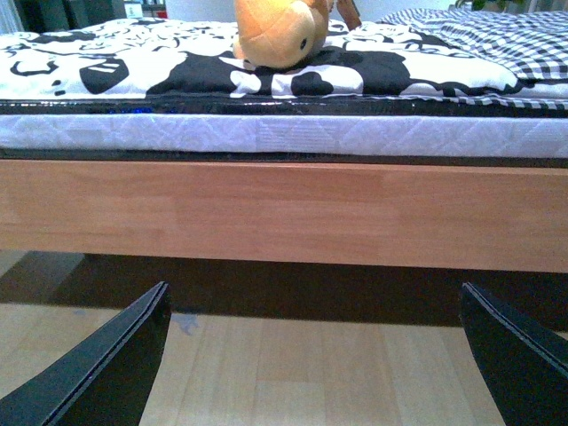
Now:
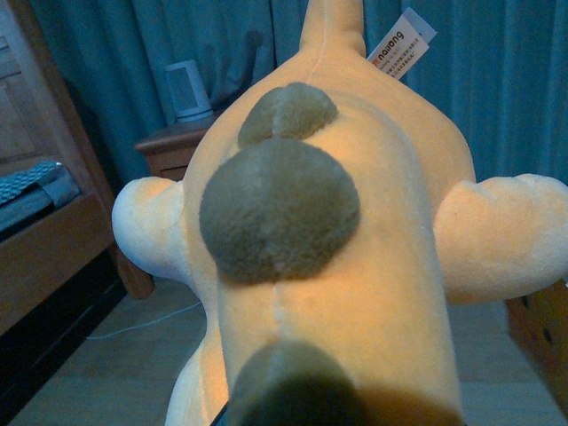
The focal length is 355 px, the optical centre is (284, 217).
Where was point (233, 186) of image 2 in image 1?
moved
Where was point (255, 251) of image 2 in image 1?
moved
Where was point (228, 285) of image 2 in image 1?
moved
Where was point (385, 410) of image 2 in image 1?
on the gripper
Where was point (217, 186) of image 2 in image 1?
moved
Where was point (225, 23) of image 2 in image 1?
out of view
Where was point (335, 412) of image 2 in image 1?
on the gripper
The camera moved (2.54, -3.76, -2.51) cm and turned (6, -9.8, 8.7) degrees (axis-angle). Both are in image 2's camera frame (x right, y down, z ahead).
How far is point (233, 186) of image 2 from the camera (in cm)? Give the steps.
Same point in image 1: it moved, so can't triangulate
Depth by eye ≈ 6.1 cm
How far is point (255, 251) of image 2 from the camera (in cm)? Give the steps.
Same point in image 1: it moved, so can't triangulate
Depth by eye ≈ 5.9 cm
